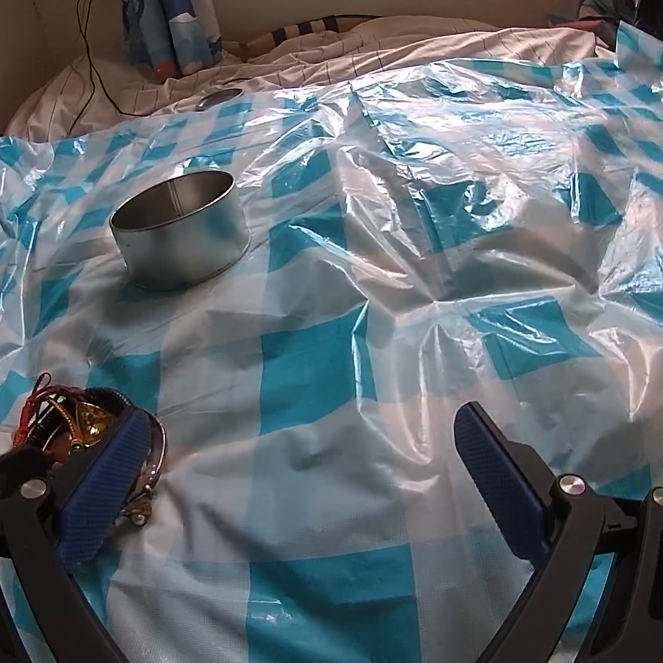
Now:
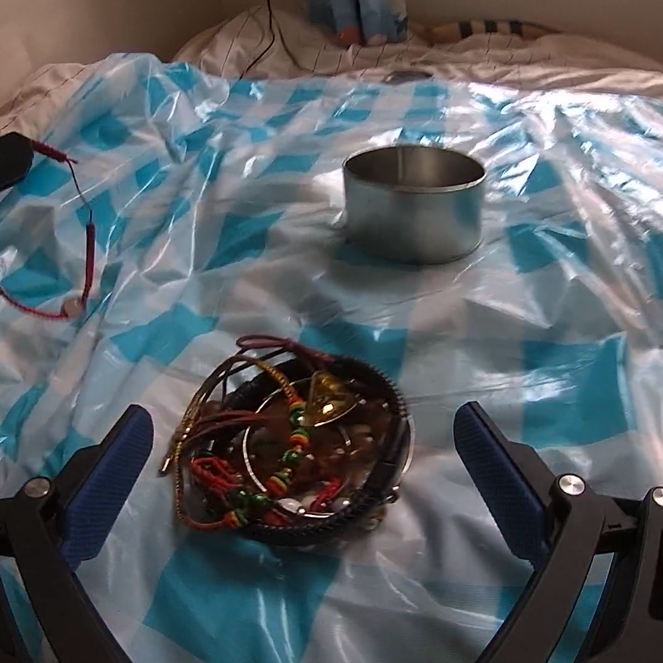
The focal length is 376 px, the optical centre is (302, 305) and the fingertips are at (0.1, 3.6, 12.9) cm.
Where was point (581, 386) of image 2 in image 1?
[317, 365]
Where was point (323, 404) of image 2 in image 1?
[90, 428]
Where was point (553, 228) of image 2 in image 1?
[312, 217]
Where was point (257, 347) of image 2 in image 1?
[42, 397]
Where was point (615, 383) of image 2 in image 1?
[349, 355]
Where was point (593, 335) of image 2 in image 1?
[336, 312]
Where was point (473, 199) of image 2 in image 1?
[225, 214]
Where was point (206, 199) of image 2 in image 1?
[29, 271]
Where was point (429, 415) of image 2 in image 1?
[180, 421]
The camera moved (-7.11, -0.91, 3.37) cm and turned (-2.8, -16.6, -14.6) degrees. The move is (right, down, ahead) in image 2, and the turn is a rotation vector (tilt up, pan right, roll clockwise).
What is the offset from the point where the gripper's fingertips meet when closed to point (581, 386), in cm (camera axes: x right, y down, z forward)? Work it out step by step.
Same point in image 1: (317, 365)
Lens distortion: too large to triangulate
Estimated depth ≈ 12.5 cm
Right of the camera ≈ 11.9 cm
Down from the camera ≈ 3.4 cm
From the fingertips = (right, down, depth) - fingertips = (11.9, 3.4, 12.5) - (0.1, 3.6, 12.9) = (11.8, -0.2, -0.4) cm
Would closing now pinch that exact spot? no
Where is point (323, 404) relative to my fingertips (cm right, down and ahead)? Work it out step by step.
Same point in image 1: (90, 428)
Lens distortion: too large to triangulate
Estimated depth ≈ 13.6 cm
Right of the camera = (x - centre x) × depth / focal length = (323 - 302) × 13.6 / 376 = 0.8 cm
Down from the camera = (y - centre y) × depth / focal length = (404 - 305) × 13.6 / 376 = 3.6 cm
From the fingertips = (right, down, depth) - fingertips = (0.8, 3.6, 13.6) - (0.1, 3.6, 12.9) = (0.7, 0.0, 0.7) cm
Would closing now pinch that exact spot? maybe
